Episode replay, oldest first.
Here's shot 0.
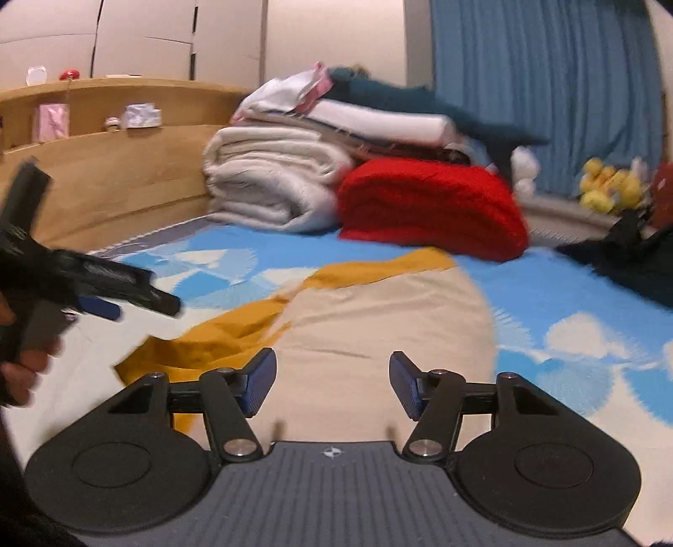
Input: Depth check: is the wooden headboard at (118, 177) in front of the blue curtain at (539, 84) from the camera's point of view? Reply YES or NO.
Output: YES.
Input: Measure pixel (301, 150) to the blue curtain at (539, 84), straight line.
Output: 162 cm.
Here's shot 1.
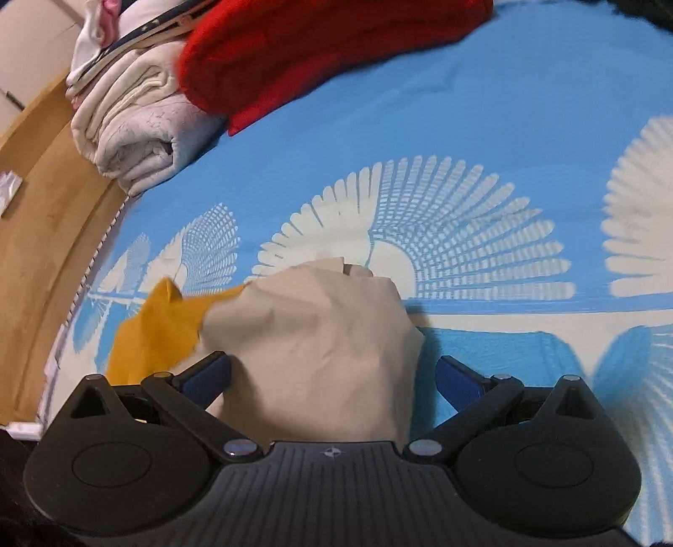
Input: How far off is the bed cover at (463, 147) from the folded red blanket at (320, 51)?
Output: 35 cm.
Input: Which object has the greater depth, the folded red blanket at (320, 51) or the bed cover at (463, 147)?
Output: The folded red blanket.
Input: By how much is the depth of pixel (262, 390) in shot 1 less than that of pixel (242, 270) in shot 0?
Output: 58 cm.
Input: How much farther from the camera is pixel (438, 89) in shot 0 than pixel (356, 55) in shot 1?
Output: 127 cm.
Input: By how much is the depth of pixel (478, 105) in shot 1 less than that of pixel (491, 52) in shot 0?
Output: 117 cm.
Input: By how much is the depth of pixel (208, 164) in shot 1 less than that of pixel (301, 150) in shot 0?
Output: 44 cm.
